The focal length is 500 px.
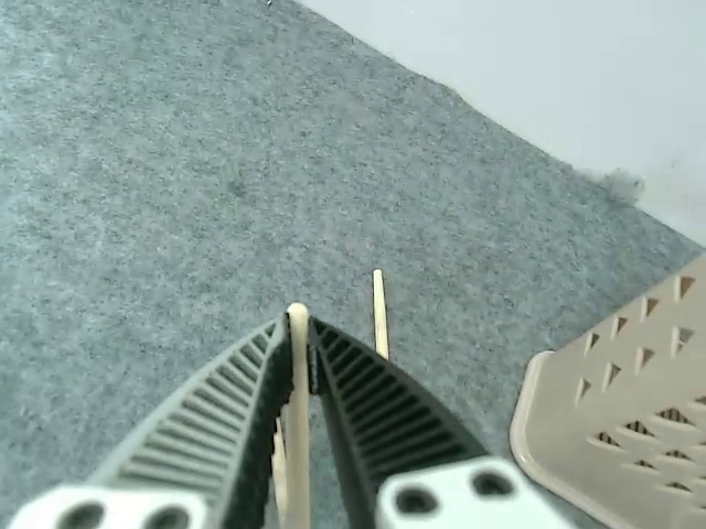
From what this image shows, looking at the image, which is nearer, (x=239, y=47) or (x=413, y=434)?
(x=413, y=434)

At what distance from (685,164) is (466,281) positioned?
0.655ft

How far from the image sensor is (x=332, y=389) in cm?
10.3

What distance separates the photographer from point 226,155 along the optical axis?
11.02 inches

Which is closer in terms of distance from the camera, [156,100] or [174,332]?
[174,332]

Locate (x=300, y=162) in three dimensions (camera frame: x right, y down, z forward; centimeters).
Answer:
(-3.1, -6.2, 29.5)

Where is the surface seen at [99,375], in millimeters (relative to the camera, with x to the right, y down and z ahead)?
(-97, 41, 191)

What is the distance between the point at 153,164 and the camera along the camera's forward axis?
0.855 feet

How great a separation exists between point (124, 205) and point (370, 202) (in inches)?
5.19

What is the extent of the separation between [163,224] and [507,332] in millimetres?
186

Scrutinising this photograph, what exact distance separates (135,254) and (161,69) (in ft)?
0.46

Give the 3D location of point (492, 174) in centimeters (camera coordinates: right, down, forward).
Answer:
(9.7, -6.4, 34.6)

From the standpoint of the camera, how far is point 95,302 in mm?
208

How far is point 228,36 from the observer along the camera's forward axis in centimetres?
34.3

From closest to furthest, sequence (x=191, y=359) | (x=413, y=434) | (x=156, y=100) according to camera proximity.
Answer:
(x=413, y=434) → (x=191, y=359) → (x=156, y=100)

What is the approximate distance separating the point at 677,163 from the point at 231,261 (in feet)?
1.04

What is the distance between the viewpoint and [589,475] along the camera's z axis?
0.22 m

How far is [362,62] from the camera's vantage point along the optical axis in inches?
14.74

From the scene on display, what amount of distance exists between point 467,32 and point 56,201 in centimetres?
29.1

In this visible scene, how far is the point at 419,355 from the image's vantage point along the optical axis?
0.24 m

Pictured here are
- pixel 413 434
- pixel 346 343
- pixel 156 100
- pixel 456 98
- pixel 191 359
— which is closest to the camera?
pixel 413 434

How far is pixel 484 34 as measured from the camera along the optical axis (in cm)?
35.7
